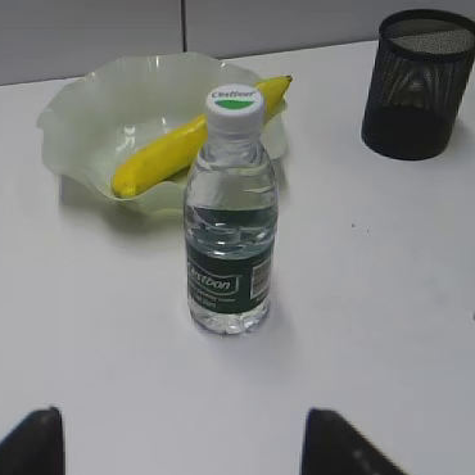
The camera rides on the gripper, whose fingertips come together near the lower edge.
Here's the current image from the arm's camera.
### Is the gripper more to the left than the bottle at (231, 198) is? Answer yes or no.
Yes.

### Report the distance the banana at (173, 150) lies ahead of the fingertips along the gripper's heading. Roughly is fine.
Roughly 444 mm.

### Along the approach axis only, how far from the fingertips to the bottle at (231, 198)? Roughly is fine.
250 mm ahead.

